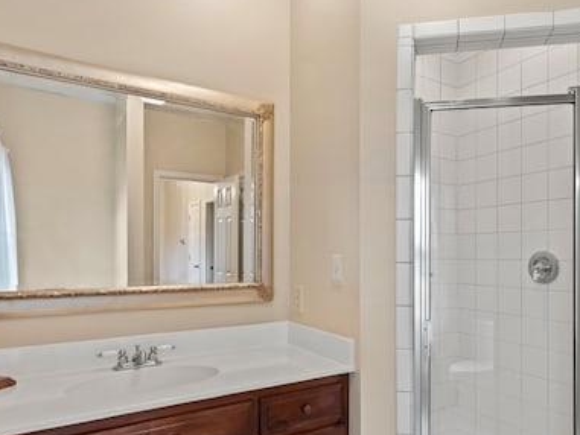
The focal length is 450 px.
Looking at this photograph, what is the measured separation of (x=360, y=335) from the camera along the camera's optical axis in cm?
169

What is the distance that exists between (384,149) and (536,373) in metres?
1.21

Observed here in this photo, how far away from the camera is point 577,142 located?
5.28 ft

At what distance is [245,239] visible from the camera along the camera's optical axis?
2.17 meters

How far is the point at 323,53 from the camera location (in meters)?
2.05

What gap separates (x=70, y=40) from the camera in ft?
6.23

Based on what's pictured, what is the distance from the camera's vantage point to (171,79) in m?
2.07

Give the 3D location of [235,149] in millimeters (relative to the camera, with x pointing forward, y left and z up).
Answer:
(2176, 239, 303)

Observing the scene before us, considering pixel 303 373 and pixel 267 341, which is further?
pixel 267 341

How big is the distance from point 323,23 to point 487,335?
63.1 inches

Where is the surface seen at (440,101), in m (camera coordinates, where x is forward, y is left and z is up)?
(1.81, -0.61, 0.47)

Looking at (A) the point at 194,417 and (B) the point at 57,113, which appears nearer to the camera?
(A) the point at 194,417

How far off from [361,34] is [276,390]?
1.37 metres

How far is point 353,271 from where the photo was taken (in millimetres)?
1748

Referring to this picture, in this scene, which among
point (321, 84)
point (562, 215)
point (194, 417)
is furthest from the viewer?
point (321, 84)

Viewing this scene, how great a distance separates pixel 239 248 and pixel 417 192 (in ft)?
2.90

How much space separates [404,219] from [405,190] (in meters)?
0.11

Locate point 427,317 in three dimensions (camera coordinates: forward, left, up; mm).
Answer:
(1678, -534, -388)

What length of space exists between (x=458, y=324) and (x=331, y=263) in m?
0.68

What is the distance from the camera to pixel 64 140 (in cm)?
185

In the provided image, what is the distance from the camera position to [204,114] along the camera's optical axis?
213 cm

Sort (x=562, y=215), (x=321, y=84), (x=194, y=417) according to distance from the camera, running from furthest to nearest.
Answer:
(x=321, y=84)
(x=562, y=215)
(x=194, y=417)

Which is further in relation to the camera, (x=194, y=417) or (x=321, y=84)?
(x=321, y=84)
